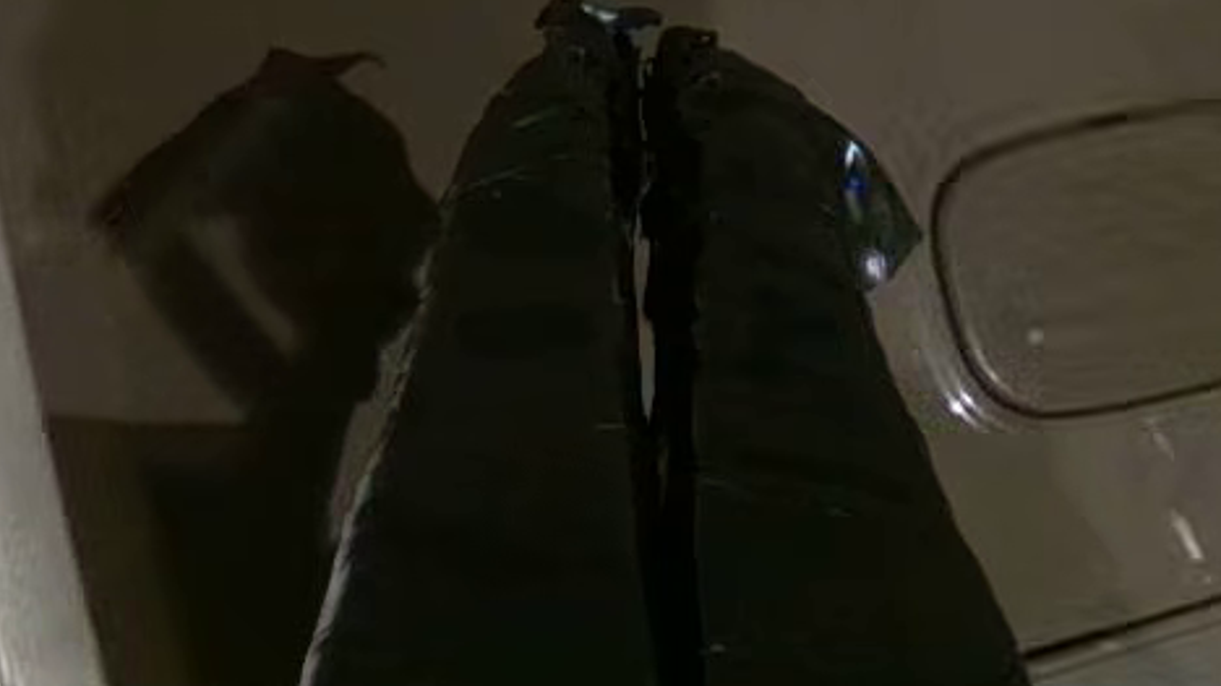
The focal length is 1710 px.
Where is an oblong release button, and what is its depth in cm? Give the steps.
Pixel: (1151, 254)
Edge pixels: (1120, 112), (1182, 394)
Apparent span = √((1182 − 1120)² + (394 − 112)²) = 289 px
Actual span ≈ 3.1 cm
Depth = focal length × actual span / apparent span = 1710 × 3.1 / 289 = 18.3 cm
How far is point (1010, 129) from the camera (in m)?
0.183
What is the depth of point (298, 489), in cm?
15.9
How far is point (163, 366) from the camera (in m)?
0.159
